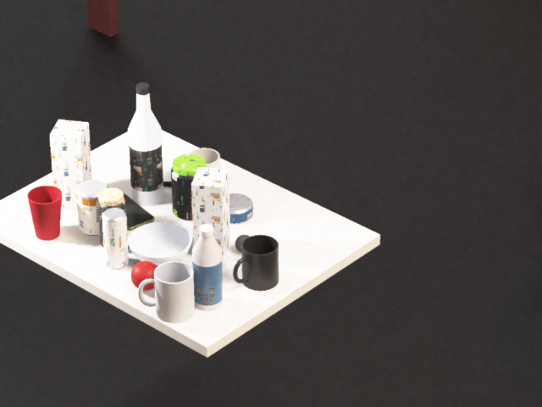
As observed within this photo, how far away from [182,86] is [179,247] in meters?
2.108

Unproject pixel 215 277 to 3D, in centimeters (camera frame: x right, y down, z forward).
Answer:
(-11.9, 15.9, 452.1)

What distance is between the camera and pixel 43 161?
252.99 inches

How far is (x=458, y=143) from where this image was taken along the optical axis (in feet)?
21.317

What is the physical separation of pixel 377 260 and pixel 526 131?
2.830ft

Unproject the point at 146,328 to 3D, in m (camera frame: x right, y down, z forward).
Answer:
(-0.336, 0.338, 5.702)

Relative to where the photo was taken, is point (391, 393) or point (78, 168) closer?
point (78, 168)

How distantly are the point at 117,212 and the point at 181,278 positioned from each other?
0.732ft

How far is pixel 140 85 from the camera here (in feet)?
15.701

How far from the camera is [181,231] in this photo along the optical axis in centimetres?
476.1

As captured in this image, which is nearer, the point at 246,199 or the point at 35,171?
the point at 246,199

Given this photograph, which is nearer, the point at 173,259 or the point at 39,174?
the point at 173,259

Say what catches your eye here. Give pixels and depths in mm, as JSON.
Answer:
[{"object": "can", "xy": [115, 238], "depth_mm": 4651}, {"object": "bowl", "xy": [159, 242], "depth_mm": 4773}]

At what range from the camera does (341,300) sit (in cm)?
580.5

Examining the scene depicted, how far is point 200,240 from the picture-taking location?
14.733 feet

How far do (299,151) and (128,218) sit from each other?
1672 mm

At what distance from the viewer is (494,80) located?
6823 millimetres

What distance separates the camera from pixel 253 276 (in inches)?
181.41
